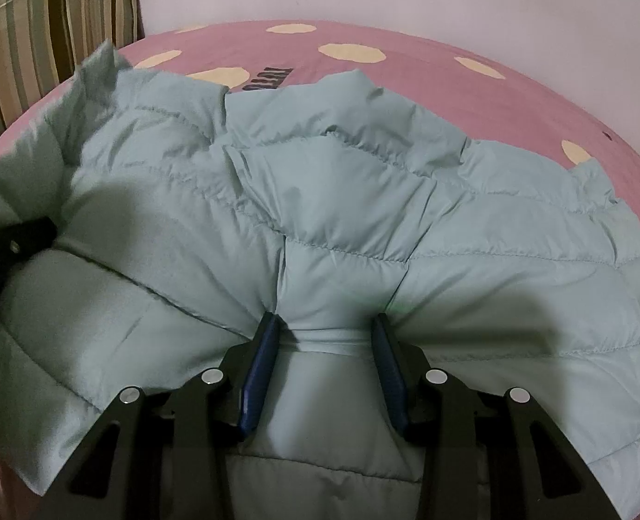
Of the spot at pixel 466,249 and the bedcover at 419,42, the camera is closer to the spot at pixel 466,249.
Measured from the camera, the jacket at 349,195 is 12 centimeters away.
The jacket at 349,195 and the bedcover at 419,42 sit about 58 centimeters from each other.
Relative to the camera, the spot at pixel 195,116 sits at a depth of 15 centimeters.
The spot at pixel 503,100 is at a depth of 32 centimeters.
